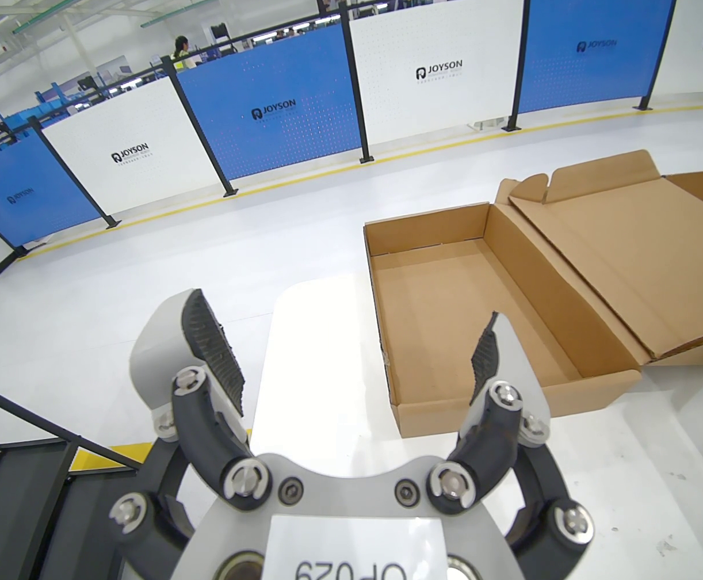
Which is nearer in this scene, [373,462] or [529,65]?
[373,462]

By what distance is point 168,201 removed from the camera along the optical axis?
269.4 cm

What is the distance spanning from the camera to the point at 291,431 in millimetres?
298

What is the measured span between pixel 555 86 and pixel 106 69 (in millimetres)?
5008

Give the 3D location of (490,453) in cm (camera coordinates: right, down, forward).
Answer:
(3.5, 4.1, 6.7)

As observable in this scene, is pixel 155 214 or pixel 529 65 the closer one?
pixel 529 65

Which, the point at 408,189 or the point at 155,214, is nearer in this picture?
the point at 408,189

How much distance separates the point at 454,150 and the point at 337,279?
7.972 feet

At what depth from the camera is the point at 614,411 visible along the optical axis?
0.26 m

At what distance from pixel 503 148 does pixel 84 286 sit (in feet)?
11.66

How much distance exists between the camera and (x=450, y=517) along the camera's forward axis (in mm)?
55

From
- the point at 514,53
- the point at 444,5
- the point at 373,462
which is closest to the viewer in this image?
the point at 373,462

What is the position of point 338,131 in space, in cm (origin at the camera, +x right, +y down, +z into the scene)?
(-11.4, -139.3, 241.9)

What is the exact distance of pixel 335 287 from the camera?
0.46 metres

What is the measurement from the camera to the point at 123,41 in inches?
117.56

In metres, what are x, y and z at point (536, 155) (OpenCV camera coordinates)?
(1.409, -1.024, 2.079)

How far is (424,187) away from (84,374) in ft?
8.02

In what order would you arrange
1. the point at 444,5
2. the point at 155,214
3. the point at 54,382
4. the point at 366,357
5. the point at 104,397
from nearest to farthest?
the point at 366,357, the point at 104,397, the point at 54,382, the point at 444,5, the point at 155,214

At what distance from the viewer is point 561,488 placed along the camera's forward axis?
6.9 centimetres

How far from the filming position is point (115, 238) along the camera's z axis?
2.50 metres

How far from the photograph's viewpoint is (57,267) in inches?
93.24

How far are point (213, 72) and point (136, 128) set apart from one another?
84.5 centimetres

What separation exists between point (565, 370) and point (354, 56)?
2.63 m
